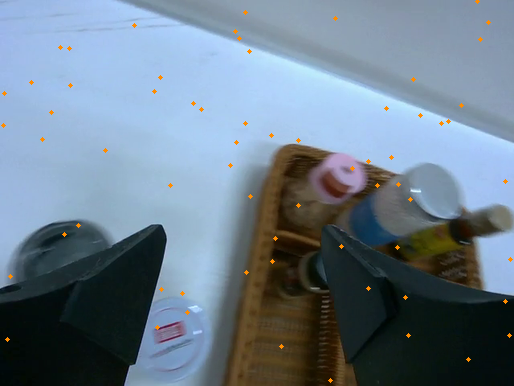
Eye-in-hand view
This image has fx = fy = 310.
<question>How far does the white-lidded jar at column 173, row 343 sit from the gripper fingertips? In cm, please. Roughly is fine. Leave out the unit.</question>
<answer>14</answer>
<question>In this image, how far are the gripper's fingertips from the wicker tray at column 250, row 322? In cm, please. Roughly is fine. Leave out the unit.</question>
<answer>18</answer>
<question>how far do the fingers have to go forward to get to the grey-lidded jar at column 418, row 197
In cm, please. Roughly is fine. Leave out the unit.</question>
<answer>10</answer>
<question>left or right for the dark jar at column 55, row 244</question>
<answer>left</answer>
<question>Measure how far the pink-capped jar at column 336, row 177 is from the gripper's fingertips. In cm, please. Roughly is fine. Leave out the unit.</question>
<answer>20</answer>
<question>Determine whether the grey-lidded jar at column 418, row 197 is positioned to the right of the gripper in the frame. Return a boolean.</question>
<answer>True</answer>
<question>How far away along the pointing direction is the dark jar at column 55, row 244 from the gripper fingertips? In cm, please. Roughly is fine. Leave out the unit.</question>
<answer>3</answer>
